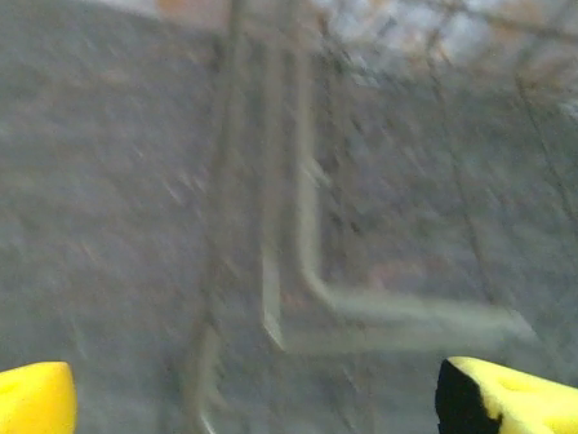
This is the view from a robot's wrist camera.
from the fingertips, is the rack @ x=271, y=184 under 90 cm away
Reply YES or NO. YES.
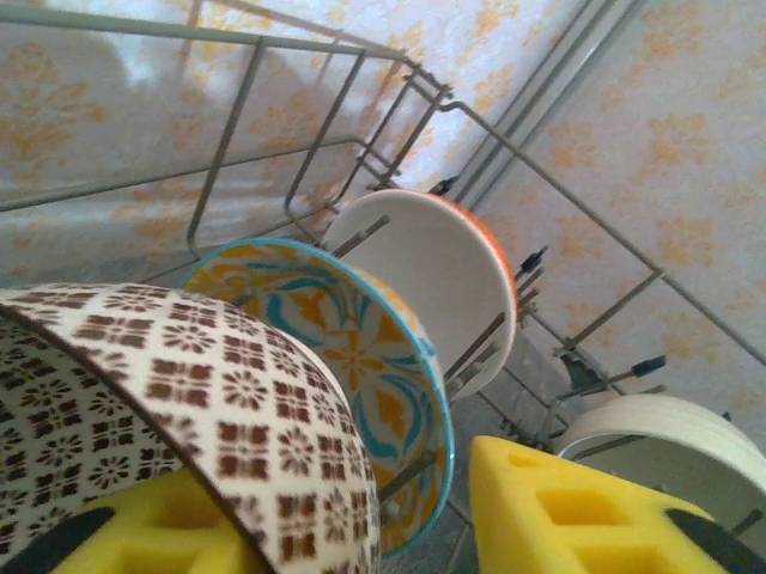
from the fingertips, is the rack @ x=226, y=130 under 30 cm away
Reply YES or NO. YES.
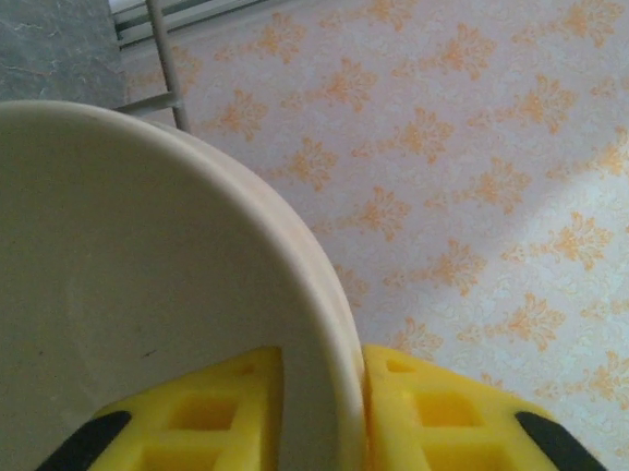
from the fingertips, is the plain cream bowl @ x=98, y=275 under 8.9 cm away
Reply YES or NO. YES.
